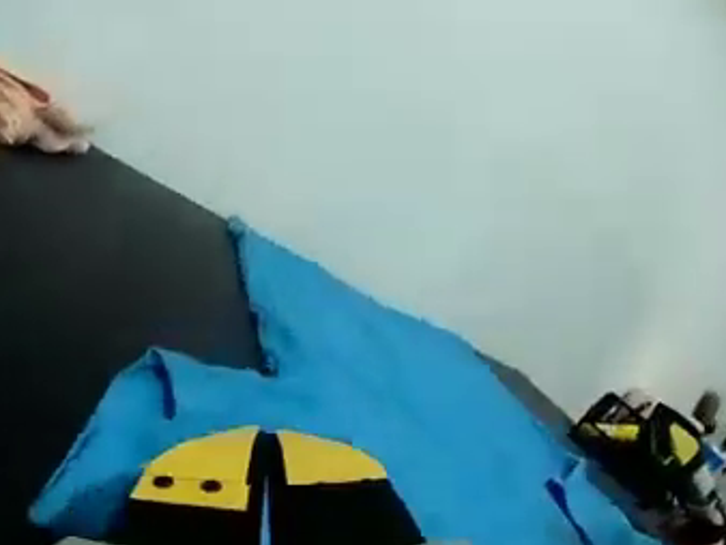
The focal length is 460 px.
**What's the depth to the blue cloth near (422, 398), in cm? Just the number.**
41.1

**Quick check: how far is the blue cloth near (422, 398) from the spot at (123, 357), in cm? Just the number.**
28.5

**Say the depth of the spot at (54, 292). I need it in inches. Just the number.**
7.7

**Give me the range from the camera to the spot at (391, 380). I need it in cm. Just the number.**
40.4

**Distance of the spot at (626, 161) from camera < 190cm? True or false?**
true

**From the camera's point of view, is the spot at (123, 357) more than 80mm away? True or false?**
true

